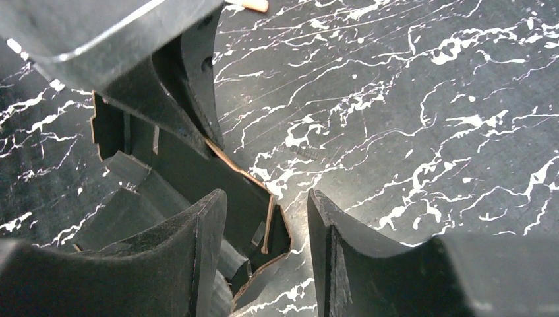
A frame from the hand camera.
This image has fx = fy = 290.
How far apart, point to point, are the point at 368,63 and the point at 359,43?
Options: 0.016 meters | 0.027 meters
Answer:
0.027 meters
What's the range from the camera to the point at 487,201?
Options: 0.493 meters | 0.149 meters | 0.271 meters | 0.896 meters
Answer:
0.271 meters
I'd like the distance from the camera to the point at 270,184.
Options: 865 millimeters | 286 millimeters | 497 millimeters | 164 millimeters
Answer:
286 millimeters
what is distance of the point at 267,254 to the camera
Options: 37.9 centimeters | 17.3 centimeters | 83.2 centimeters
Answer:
17.3 centimeters
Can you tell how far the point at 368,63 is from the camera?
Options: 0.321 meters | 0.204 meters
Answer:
0.321 meters
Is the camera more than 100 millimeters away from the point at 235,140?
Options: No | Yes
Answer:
Yes
